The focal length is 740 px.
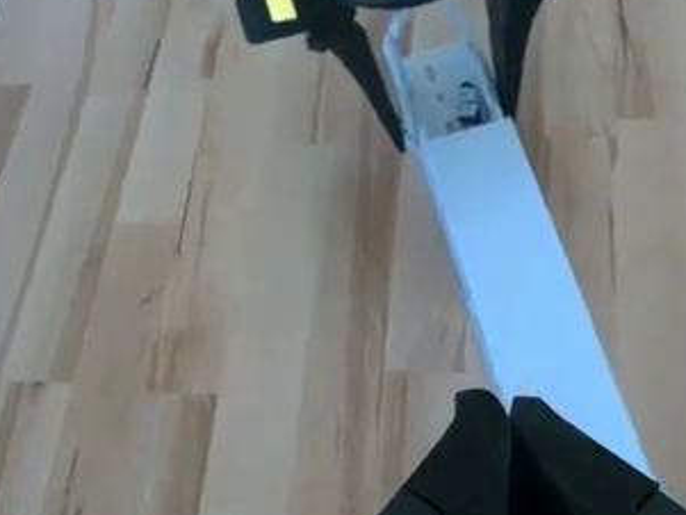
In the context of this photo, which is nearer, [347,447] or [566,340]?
[566,340]

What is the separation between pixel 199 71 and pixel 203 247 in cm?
13.9

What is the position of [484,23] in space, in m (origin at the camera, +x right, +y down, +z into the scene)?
(0.096, -0.157, 0.496)

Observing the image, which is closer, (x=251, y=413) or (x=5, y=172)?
(x=251, y=413)

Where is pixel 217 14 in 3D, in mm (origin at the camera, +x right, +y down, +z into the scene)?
(-86, -172, 552)

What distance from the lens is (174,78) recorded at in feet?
1.742

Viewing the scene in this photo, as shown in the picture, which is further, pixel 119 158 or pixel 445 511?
pixel 119 158

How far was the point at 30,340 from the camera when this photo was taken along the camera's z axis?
1.499ft

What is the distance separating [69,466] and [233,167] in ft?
0.657

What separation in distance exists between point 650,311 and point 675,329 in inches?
0.65

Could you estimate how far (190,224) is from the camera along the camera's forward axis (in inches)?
18.55

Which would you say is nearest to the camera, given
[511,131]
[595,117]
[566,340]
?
[566,340]

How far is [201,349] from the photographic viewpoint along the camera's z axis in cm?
42.9

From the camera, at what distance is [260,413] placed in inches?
15.88

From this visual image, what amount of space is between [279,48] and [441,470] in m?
0.482

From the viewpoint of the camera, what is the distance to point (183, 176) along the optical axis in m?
0.490

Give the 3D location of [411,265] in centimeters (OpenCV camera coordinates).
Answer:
(4.1, 0.5, 42.5)

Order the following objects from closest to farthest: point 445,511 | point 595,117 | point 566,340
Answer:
point 445,511 < point 566,340 < point 595,117

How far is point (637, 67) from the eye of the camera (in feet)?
1.498

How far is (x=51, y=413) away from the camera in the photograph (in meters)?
0.431

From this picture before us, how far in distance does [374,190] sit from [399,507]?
1.285ft

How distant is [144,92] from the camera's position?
53.1cm

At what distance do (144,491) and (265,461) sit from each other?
0.215ft
